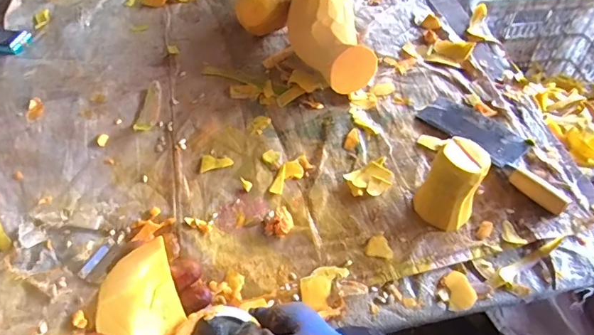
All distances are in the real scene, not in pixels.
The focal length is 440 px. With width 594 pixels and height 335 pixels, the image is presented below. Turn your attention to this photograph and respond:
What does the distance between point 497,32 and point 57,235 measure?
3.406 feet

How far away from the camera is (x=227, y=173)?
2.252ft

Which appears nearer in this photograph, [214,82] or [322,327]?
[322,327]

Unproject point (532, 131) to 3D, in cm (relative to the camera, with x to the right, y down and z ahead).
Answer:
(39.2, -6.0, 72.4)

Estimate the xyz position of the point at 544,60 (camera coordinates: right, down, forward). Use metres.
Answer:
(0.681, -0.293, 1.192)

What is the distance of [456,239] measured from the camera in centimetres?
60.2

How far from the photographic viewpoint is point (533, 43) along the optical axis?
3.589ft

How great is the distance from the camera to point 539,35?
111.7cm

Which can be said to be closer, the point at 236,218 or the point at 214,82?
the point at 236,218

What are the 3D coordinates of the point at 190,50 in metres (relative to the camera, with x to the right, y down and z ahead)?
(-0.209, -0.229, 0.879)

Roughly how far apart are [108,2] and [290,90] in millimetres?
496

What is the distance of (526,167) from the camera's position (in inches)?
26.02

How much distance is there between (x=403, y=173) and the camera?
682 millimetres

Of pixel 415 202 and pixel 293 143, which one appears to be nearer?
pixel 415 202

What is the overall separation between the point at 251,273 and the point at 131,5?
27.78 inches

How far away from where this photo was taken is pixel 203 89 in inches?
31.68

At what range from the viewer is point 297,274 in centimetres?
57.9

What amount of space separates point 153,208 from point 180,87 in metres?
0.263

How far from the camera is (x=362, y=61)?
0.727 meters

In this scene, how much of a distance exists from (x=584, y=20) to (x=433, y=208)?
2.602 feet

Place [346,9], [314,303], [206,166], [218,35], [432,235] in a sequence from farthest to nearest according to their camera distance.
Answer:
[218,35], [346,9], [206,166], [432,235], [314,303]

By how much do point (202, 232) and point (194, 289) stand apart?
0.309 metres

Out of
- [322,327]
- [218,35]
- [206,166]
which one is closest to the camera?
[322,327]
